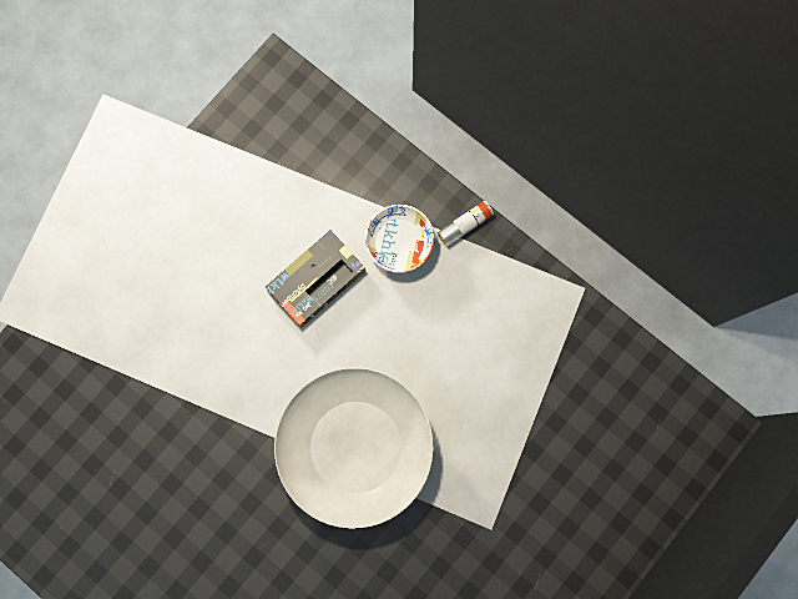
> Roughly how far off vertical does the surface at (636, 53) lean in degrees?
0°
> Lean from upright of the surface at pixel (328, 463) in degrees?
90°
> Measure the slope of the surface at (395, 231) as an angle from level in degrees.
0°
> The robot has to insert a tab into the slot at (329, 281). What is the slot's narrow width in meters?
0.02 m
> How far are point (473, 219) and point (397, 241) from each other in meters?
0.10 m
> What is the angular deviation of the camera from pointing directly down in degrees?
10°
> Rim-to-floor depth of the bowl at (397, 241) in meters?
0.03 m
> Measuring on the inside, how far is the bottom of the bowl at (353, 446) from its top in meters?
0.04 m
